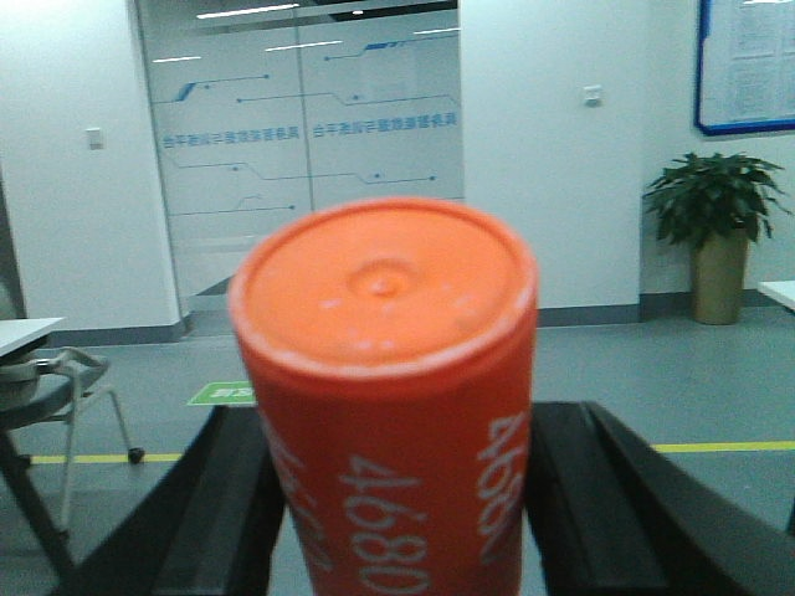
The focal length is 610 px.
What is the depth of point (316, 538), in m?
0.094
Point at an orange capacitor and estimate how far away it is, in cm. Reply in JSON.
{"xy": [386, 374], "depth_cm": 7.5}
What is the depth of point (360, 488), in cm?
8.3
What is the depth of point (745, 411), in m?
2.240
